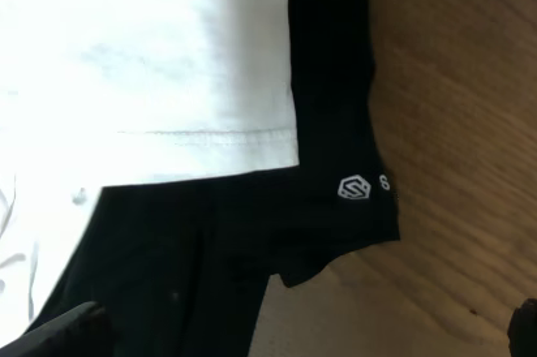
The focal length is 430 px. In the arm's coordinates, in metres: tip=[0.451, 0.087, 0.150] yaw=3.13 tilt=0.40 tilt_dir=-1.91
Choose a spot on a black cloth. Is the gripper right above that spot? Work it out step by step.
Black cloth: at (187, 242)
Where the gripper would land: (278, 217)
Error right in the picture: about -0.048 m
Error up in the picture: about -0.015 m
Picture right, in the arm's axes = (cos(yaw), sin(yaw)) = (cos(3.13), sin(3.13)) = (-1.000, 0.012)
Picture up, in the arm's axes = (-sin(yaw), cos(yaw)) = (-0.012, -1.000)
Move = error right * picture right + error up * picture up = -0.048 * (-1.000, 0.012) + (-0.015) * (-0.012, -1.000) = (0.048, 0.014) m
Target = tip + move = (0.451, 0.087) + (0.048, 0.014) = (0.499, 0.101) m
Distance to move = sqrt(0.048^2 + 0.014^2) = 0.050 m
Lined up (within 0.02 m)? 0.050 >= 0.02, so no
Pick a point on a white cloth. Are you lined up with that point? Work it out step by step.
White cloth: at (91, 51)
Where the gripper would land: (278, 217)
Error right in the picture: about -0.090 m
Error up in the picture: about 0.083 m
Picture right, in the arm's axes = (cos(yaw), sin(yaw)) = (cos(3.13), sin(3.13)) = (-1.000, 0.012)
Picture up, in the arm's axes = (-sin(yaw), cos(yaw)) = (-0.012, -1.000)
Move = error right * picture right + error up * picture up = -0.090 * (-1.000, 0.012) + 0.083 * (-0.012, -1.000) = (0.089, -0.084) m
Target = tip + move = (0.451, 0.087) + (0.089, -0.084) = (0.540, 0.003) m
Distance to move = sqrt(0.089^2 + (-0.084)^2) = 0.122 m
Lined up (within 0.02 m)? 0.122 >= 0.02, so no
